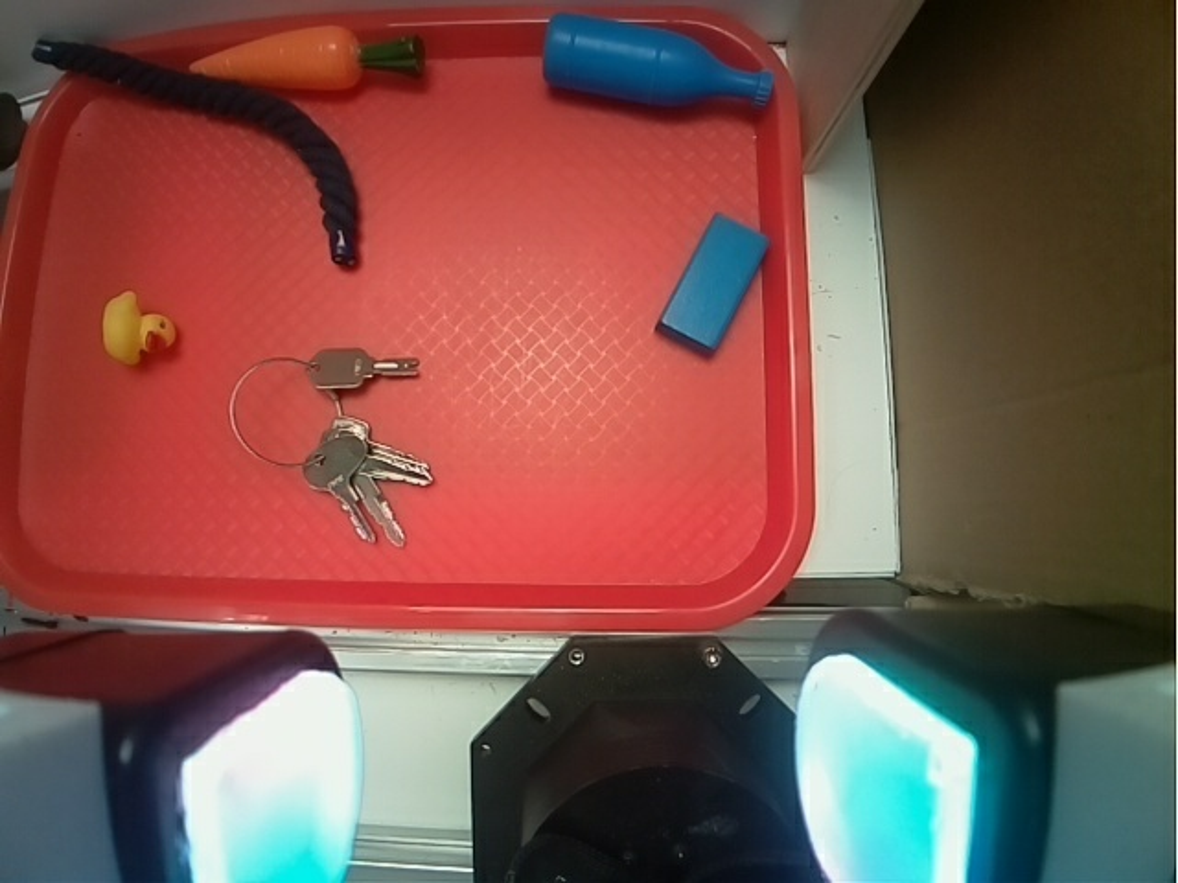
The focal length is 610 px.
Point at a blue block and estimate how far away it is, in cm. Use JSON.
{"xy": [713, 284], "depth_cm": 28.3}
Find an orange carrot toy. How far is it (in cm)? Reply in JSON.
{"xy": [304, 57], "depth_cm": 29.1}
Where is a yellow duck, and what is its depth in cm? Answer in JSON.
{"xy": [137, 328], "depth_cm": 28.6}
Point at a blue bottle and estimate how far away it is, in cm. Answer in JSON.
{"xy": [645, 61], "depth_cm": 28.3}
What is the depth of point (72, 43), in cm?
29.2
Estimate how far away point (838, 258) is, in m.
0.297
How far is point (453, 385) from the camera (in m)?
0.292
